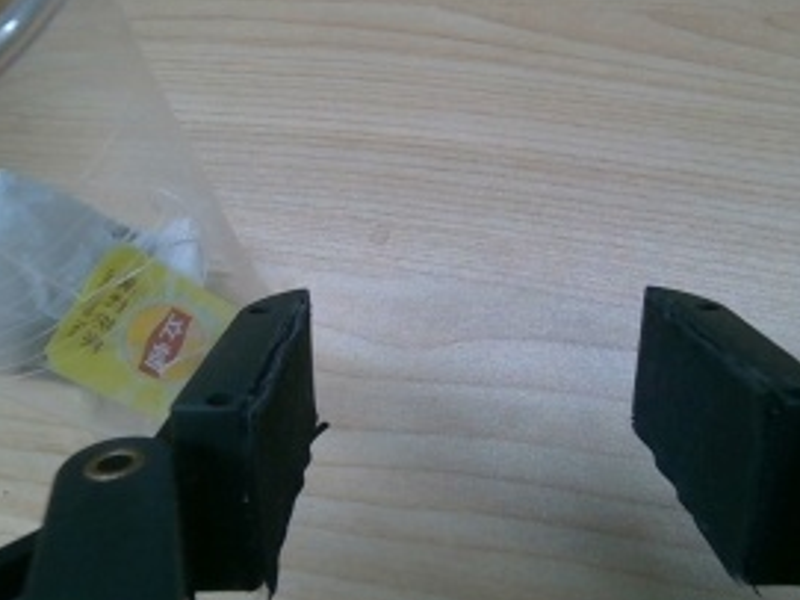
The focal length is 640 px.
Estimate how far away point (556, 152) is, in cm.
16.4
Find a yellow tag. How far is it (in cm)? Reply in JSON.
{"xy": [146, 320], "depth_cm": 12.9}
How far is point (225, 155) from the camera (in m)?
0.18
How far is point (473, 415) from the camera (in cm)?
13.3
